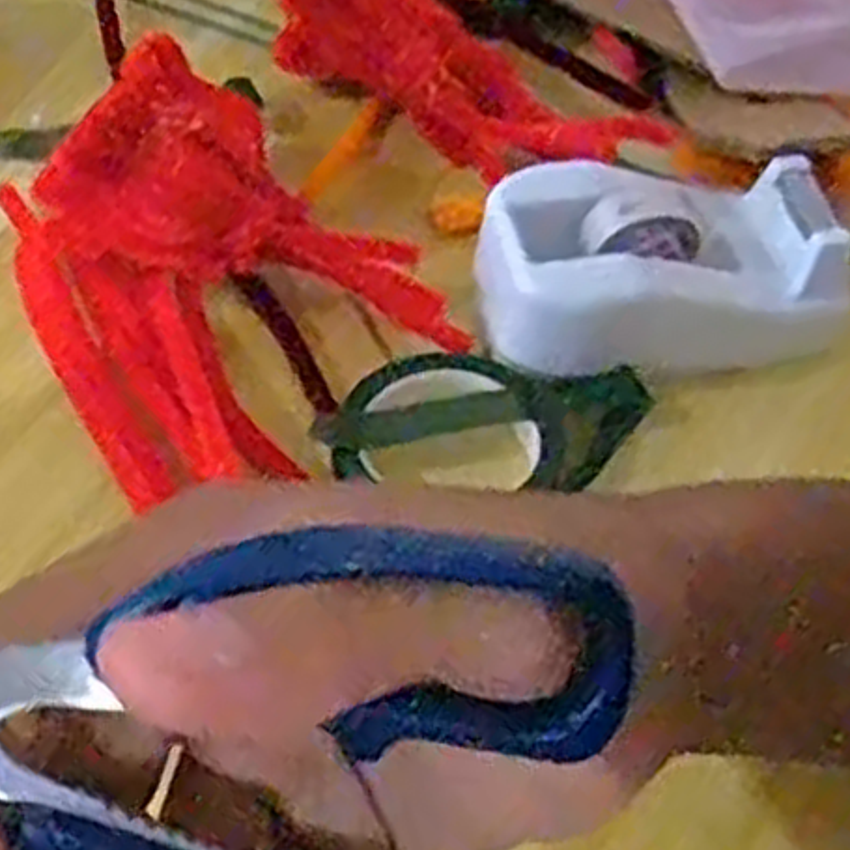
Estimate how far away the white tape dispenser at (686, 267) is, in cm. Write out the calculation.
Edge pixels: (473, 272), (849, 265)
True span ≈ 10.6 cm
Span in the image = √((849 − 473)² + (272 − 265)²) = 376 px
Focal length ≈ 1360 px
Distance = focal length × true span ÷ span in the image = 1360 × 10.6 ÷ 376 = 38.3 cm
